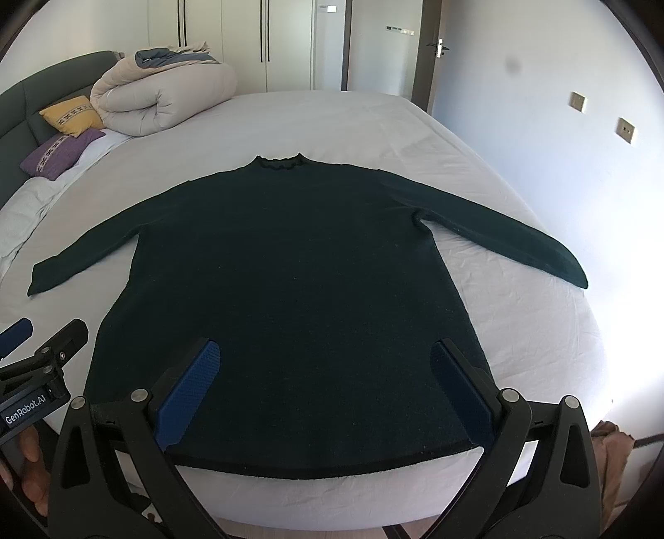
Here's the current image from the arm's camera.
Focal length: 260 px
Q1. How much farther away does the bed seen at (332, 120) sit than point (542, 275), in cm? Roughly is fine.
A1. 58 cm.

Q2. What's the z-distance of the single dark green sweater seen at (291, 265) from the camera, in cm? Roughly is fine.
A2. 39 cm.

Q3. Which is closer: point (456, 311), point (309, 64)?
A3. Point (456, 311).

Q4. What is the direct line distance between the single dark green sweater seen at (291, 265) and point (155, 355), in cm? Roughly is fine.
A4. 24 cm.

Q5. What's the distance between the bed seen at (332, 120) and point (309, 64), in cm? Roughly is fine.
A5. 187 cm.

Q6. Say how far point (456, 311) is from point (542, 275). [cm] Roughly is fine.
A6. 26 cm.

